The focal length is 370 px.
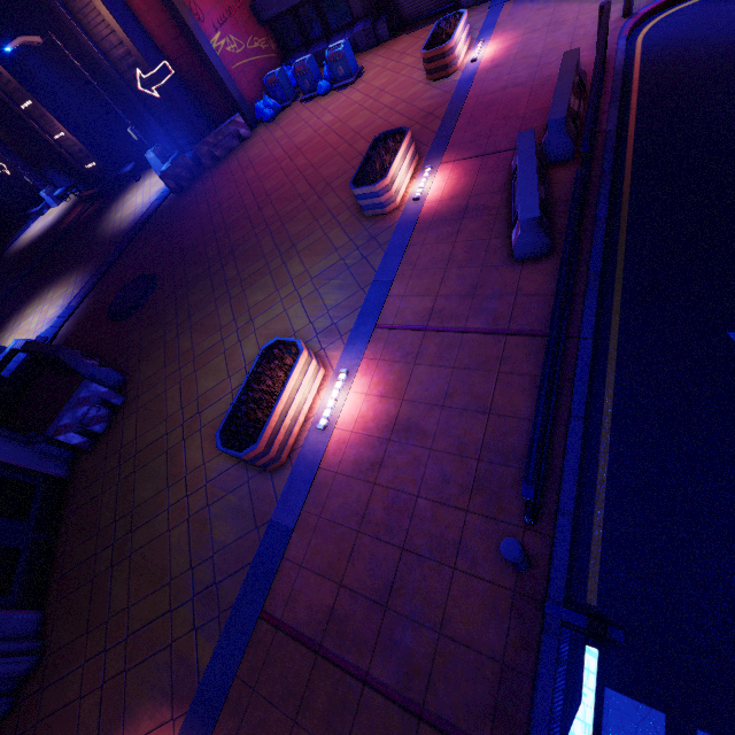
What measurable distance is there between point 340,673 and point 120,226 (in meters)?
19.8

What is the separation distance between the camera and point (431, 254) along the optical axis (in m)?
7.58

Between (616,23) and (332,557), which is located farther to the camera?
(616,23)

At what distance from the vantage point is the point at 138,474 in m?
7.76

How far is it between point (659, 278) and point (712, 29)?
23.1ft

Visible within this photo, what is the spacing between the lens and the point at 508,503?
183 inches

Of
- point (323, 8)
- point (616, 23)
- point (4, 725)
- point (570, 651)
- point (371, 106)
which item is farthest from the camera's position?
point (323, 8)

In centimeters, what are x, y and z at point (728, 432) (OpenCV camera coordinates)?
(420, 75, 427)

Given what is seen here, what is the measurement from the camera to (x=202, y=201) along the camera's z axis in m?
14.5

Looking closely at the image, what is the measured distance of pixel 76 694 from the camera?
573cm

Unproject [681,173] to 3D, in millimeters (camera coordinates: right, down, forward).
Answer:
(5422, -3340, 6344)

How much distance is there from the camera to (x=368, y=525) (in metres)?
5.23

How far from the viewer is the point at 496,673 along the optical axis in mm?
3873

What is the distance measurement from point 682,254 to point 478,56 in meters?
9.66

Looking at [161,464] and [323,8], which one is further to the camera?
[323,8]

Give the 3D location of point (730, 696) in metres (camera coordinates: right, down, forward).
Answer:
(3.27, 2.96, 3.30)

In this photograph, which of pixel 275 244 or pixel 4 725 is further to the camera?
pixel 275 244

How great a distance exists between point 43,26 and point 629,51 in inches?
876

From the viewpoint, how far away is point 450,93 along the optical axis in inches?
423

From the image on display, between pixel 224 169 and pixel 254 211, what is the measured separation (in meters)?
5.09

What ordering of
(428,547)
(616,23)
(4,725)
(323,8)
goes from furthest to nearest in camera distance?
(323,8) → (616,23) → (4,725) → (428,547)

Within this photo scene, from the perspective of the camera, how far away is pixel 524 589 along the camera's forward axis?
4.14 m

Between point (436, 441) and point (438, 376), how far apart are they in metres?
1.12
